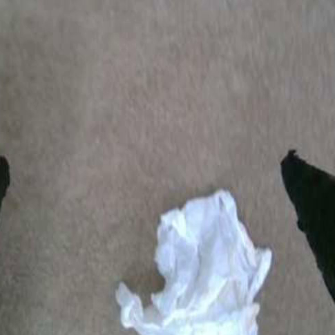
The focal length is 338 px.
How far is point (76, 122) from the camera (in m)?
0.257
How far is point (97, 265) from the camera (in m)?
0.248
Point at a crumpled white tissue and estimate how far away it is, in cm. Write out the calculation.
Location: (195, 287)
Opposite edges: (120, 316), (271, 264)
Size in the image = √((271 − 120)² + (316 − 264)²) = 160 px
Real size ≈ 10.0 cm
Distance = focal length × real size ÷ size in the image = 338 × 10.0 ÷ 160 = 21.1 cm
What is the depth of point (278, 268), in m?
0.216
